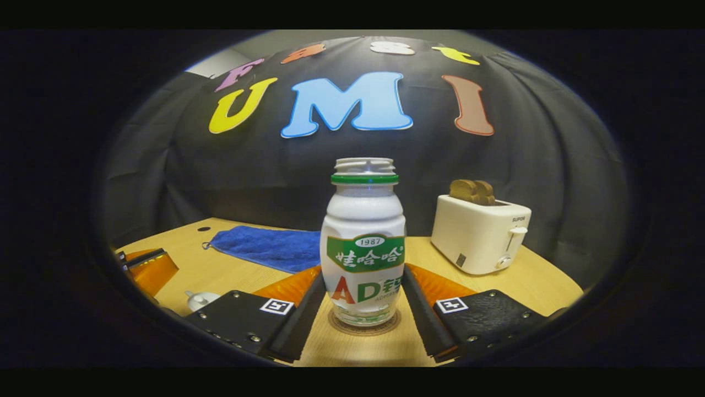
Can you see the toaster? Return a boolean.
true
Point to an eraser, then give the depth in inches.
not in this picture
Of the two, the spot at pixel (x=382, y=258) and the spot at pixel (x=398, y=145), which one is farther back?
spot at pixel (x=398, y=145)
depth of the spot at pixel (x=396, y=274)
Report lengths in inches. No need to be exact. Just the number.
4
